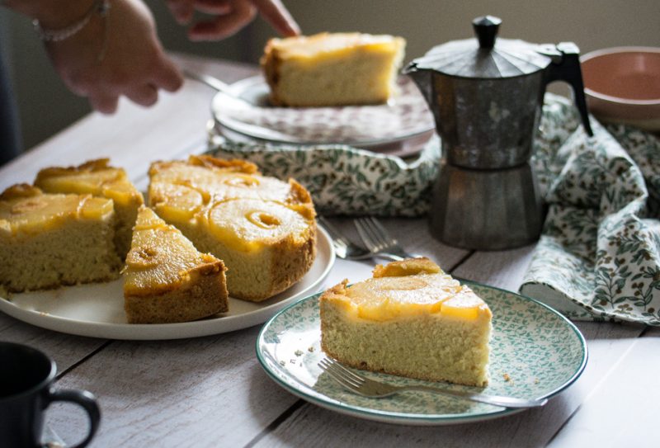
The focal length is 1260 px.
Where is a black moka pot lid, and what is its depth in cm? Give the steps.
Pixel: (484, 55)
Endpoints: (407, 67), (552, 52)
Size in pixels = √((552 − 407)² + (67 − 52)²) = 146 px
Actual size ≈ 10.8 cm
Depth = focal length × actual size / size in pixels = 1260 × 10.8 / 146 = 93.2 cm
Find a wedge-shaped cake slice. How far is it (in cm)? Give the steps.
Pixel: (409, 324)
Endpoints: (320, 306), (488, 339)
Size in pixels = √((488 − 320)² + (339 − 306)²) = 171 px
Actual size ≈ 10.8 cm
Depth = focal length × actual size / size in pixels = 1260 × 10.8 / 171 = 79.6 cm
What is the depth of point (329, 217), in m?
1.05
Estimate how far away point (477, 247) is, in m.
0.98
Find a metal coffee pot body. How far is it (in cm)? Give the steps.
Pixel: (491, 134)
Endpoints: (479, 247), (499, 21)
Size in pixels = √((499 − 479)² + (247 − 21)²) = 227 px
Actual size ≈ 17.2 cm
Depth = focal length × actual size / size in pixels = 1260 × 17.2 / 227 = 95.5 cm
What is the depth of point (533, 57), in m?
0.93
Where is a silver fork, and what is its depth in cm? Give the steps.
Pixel: (389, 390)
Endpoints: (318, 365), (544, 403)
Size in pixels = √((544 − 318)² + (403 − 365)²) = 229 px
Actual size ≈ 14.1 cm
Depth = focal length × actual size / size in pixels = 1260 × 14.1 / 229 = 77.6 cm
